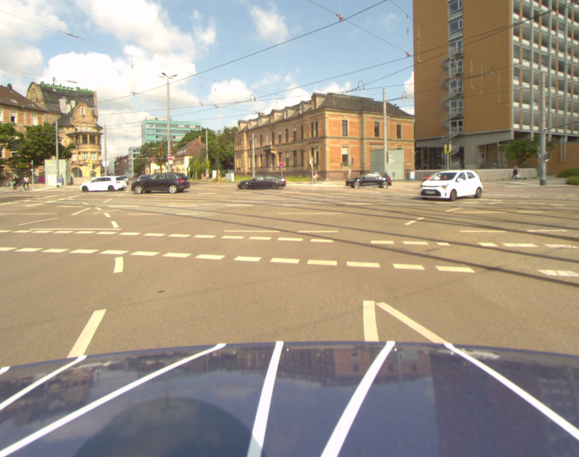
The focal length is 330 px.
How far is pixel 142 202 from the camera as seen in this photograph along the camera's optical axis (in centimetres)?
1898

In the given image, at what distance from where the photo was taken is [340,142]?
47.7 meters

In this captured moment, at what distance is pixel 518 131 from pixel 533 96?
315 inches

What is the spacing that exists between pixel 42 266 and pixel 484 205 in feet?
52.0

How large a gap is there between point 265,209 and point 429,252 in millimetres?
8741

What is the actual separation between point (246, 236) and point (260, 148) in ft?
202

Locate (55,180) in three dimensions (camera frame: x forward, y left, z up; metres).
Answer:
(49.49, 36.50, 7.52)

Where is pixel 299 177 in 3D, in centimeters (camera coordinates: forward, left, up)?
(4885, -151, 779)

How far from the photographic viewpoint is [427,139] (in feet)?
210

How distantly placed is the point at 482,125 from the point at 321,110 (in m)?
29.1

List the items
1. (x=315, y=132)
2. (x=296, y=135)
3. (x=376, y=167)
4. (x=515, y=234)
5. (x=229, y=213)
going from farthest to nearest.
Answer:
(x=296, y=135) > (x=315, y=132) > (x=376, y=167) > (x=229, y=213) > (x=515, y=234)

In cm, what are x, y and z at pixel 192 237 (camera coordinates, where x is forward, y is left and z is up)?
(866, 255, -21)

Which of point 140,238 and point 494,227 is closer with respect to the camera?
point 140,238

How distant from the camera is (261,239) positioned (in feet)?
27.5

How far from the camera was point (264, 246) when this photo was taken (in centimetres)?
759

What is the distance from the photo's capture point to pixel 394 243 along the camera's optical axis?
25.6ft

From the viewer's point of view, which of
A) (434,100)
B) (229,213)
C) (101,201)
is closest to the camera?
(229,213)

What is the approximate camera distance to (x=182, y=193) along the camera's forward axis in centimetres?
2603

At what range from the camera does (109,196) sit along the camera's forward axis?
80.6ft

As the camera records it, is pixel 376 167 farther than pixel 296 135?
No

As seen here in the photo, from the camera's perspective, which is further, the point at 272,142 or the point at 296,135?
the point at 272,142

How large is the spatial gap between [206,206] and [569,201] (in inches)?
666

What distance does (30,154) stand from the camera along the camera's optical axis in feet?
183
